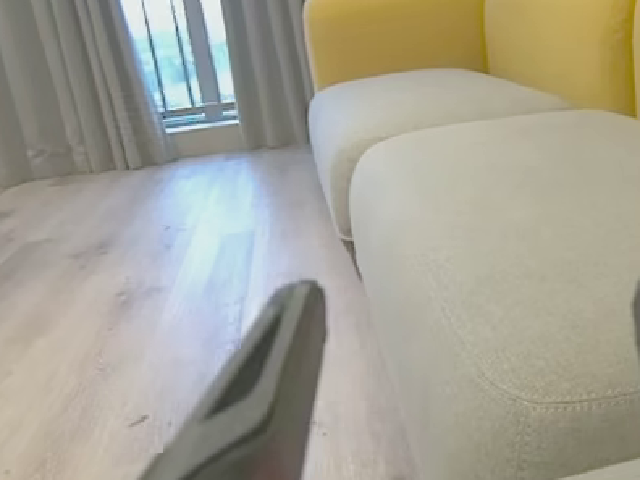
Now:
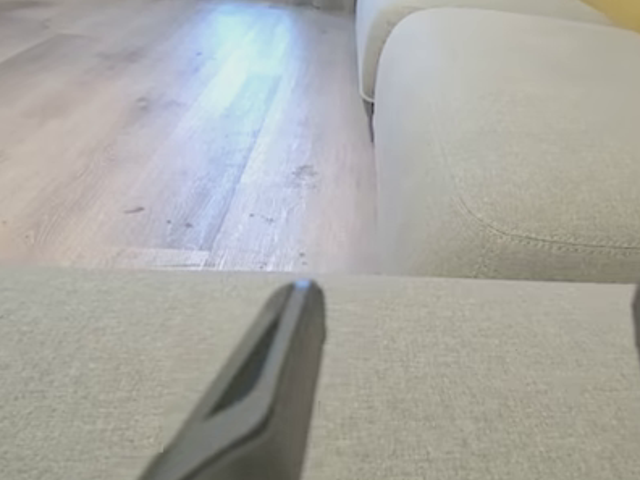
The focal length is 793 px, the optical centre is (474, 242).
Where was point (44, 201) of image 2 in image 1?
[44, 435]
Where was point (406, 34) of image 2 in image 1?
[370, 174]
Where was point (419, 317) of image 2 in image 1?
out of view
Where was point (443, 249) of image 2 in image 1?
[476, 431]
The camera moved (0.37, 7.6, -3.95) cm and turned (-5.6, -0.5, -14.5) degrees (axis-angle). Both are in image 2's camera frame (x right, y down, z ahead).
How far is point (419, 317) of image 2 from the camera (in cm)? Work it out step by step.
Same point in image 1: out of view, so can't triangulate
Depth ~ 38.4 cm
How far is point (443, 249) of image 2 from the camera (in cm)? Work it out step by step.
Same point in image 1: (476, 431)
Lens distortion: small
Corrected for the turn = (476, 431) rotated by (5.6, 0.5, 14.5) degrees = (446, 347)
Parallax in y = 347 - 249 = 98 px
Pixels from centre = 347 - 242 = 105 px
Depth = (focal length * move down - pixels from centre * move ahead) / parallax = (793 * 7.6 - 105 * (-3.95)) / 98 = (6026.8 - (-414.75)) / 98 = 6441.55 / 98 = 65.7 cm
